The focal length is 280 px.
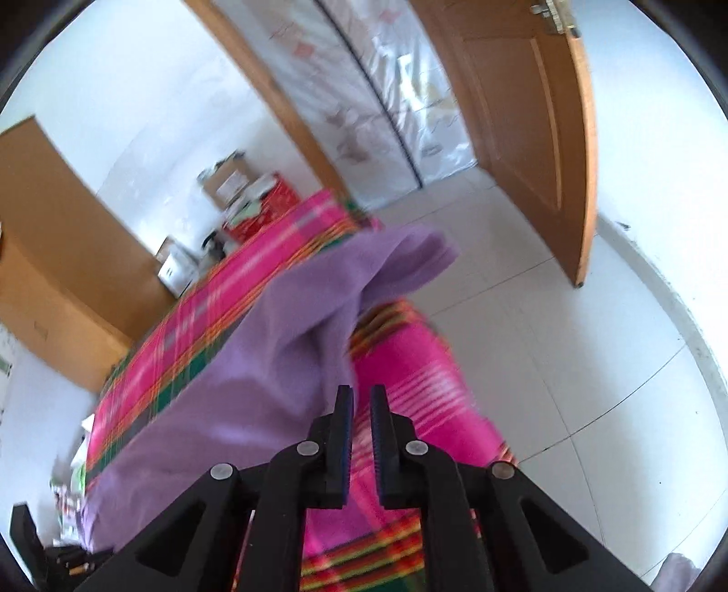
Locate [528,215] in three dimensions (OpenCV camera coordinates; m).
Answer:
(0.740, -0.465, 1.020)

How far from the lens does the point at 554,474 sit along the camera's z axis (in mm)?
550

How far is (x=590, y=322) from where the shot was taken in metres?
0.708

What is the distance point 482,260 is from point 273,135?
1.035m

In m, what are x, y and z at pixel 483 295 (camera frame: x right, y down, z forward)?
(0.460, -0.090, 0.985)

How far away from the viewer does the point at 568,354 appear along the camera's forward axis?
2.330 ft

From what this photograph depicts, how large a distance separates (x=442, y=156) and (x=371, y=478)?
1739mm

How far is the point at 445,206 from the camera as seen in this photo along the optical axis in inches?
53.92

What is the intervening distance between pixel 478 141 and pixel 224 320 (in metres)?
1.529

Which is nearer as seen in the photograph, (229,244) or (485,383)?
(485,383)

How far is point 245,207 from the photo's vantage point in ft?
3.157

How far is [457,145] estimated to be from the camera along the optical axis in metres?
1.374

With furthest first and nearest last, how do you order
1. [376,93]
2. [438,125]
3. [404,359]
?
1. [438,125]
2. [376,93]
3. [404,359]

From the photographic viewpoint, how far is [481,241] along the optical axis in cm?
112.9

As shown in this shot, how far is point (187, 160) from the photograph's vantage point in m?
0.923

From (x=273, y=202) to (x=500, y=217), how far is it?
1014 millimetres

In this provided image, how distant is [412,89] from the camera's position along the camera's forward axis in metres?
1.098

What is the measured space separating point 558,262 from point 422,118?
1.050 m

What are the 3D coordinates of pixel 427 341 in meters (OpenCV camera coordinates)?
(0.041, 0.013, 0.171)

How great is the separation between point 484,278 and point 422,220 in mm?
540

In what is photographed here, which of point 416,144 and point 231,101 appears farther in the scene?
point 416,144

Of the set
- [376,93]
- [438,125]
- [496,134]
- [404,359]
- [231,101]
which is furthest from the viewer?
[438,125]

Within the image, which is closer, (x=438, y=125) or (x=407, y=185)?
(x=438, y=125)
